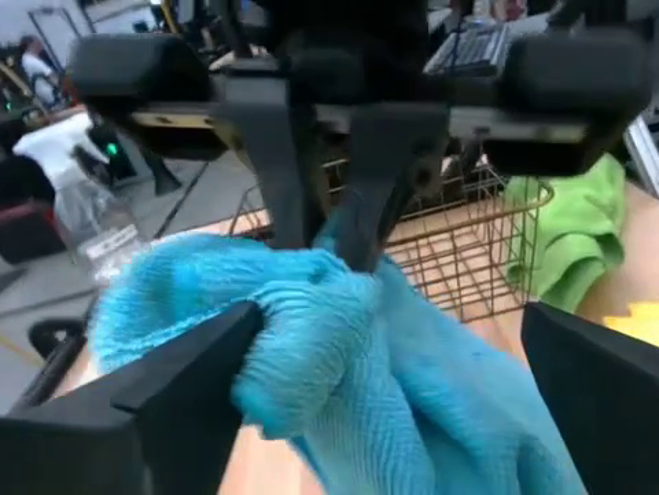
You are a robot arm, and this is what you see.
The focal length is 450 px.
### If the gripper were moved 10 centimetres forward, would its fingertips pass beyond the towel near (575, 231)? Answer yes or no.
no

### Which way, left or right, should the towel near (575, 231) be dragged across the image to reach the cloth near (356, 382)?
left

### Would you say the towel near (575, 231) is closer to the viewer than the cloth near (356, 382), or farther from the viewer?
farther

